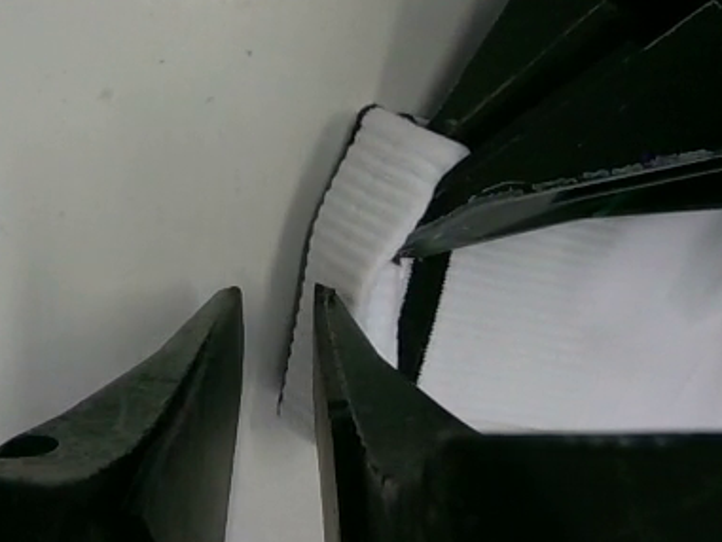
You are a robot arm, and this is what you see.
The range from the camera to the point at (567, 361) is 8.5 inches.
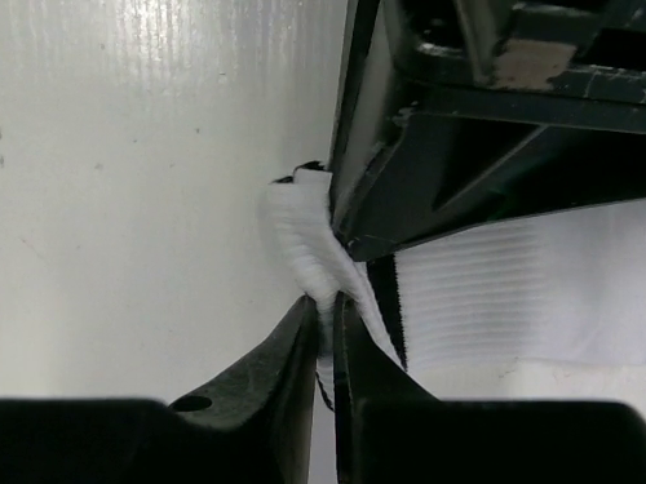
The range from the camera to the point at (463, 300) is 6.6 inches.
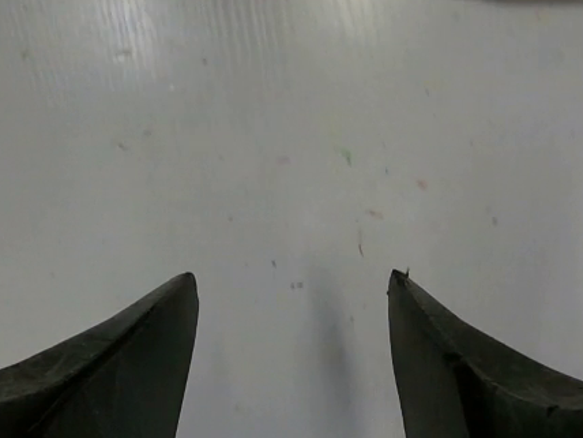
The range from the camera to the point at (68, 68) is 9.8 inches.
